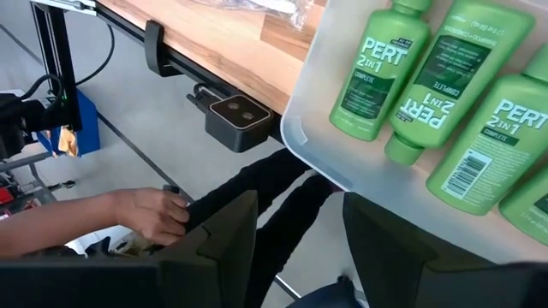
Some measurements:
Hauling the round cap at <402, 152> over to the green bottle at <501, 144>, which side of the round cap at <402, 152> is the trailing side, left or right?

left

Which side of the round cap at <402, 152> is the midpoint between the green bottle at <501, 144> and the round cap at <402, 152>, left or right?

right

